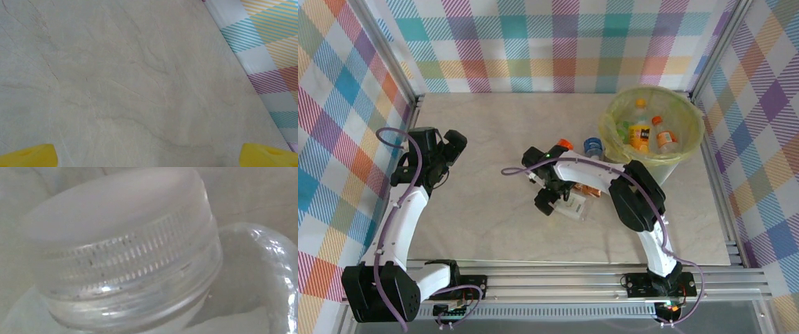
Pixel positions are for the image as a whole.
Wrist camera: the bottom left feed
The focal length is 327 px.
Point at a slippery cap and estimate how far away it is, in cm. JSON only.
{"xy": [123, 237], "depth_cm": 8.4}
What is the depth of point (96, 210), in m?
0.088
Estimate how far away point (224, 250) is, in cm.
10.5
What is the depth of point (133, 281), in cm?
8.8
